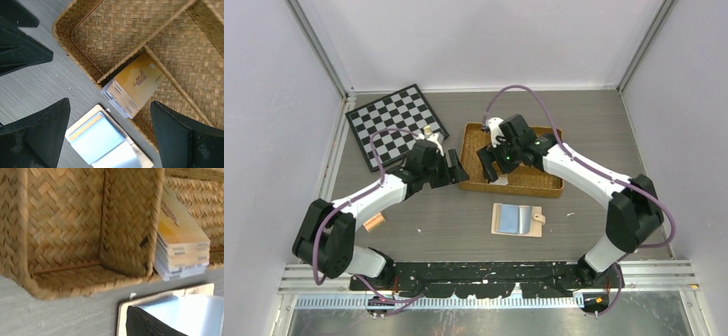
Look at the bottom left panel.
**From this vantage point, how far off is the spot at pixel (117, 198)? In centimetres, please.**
23.7 cm.

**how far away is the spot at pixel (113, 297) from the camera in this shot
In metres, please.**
0.282 m.

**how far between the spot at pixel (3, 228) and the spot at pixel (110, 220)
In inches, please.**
4.1 in.

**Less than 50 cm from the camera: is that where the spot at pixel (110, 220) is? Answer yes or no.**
Yes.

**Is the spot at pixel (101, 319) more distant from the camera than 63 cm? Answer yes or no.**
No.

